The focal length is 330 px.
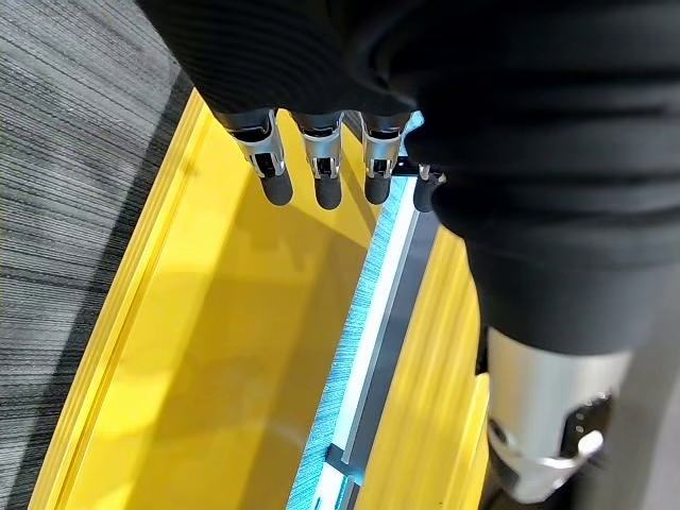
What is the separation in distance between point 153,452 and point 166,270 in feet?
0.69

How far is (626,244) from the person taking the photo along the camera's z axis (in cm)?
4.7

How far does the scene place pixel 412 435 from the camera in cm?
16.6

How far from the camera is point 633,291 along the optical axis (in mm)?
50

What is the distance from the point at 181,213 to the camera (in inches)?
14.87

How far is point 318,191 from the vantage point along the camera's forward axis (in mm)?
184

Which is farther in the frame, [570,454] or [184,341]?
[184,341]

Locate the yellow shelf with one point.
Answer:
(213, 352)

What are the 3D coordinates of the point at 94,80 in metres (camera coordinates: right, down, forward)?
(-0.351, -0.269, 0.460)

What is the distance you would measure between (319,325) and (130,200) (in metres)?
0.36

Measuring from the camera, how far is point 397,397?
175 mm

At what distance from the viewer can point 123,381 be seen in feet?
1.16

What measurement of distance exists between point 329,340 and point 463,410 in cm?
50.1

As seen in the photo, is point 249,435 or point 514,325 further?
point 249,435

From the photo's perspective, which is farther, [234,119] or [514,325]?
[234,119]

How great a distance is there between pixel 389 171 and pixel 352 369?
2.921 feet

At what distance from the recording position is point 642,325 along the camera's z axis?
54 mm

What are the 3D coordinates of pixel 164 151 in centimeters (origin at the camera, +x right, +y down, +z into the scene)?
(-29.9, -20.1, 54.5)
